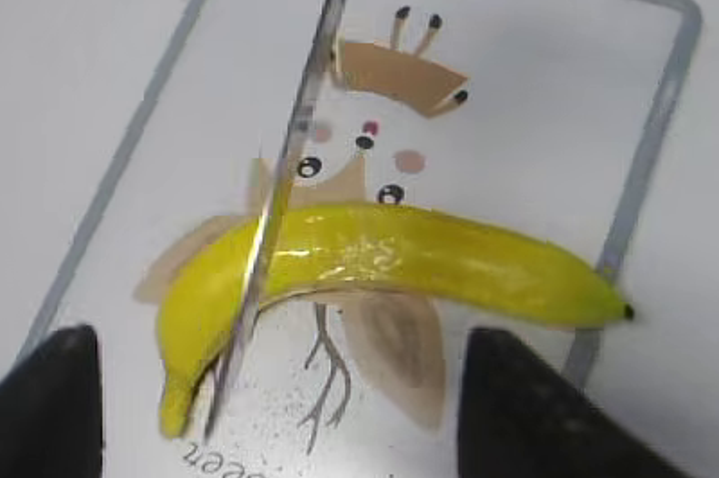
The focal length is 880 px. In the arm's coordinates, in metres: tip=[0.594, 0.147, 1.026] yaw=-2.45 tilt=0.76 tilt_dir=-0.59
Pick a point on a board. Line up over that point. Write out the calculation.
Board: pixel (565, 115)
Where the gripper would land: (432, 463)
Error right in the picture ≈ 0.062 m
Error up in the picture ≈ 0.138 m
Picture right, in the arm's axes = (cos(yaw), sin(yaw)) = (cos(-2.45), sin(-2.45)) = (-0.770, -0.638)
Picture up, in the arm's axes = (-sin(yaw), cos(yaw)) = (0.638, -0.770)
Move = error right * picture right + error up * picture up = 0.062 * (-0.770, -0.638) + 0.138 * (0.638, -0.770) = (0.040, -0.146) m
Goal = tip + move = (0.594, 0.147) + (0.040, -0.146) = (0.634, 0.001) m
Length of the move = sqrt(0.040^2 + (-0.146)^2) = 0.151 m
Lined up already (within 0.02 m)? 0.151 >= 0.02, so no
